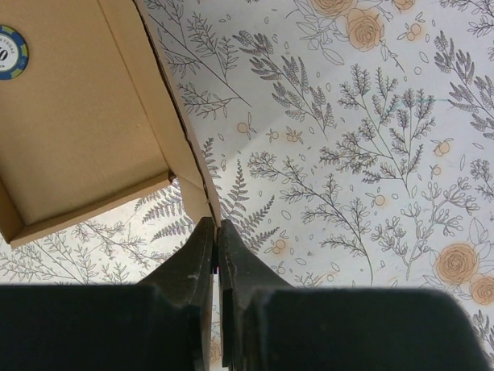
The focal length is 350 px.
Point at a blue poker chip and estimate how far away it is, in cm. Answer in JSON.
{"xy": [0, 47], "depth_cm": 26.5}
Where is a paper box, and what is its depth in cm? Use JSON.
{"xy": [71, 135], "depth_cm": 28.0}
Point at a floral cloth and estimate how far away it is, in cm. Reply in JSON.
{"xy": [365, 90], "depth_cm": 28.5}
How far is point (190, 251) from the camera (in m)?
0.101
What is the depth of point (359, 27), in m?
0.276
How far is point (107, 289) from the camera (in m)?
0.033
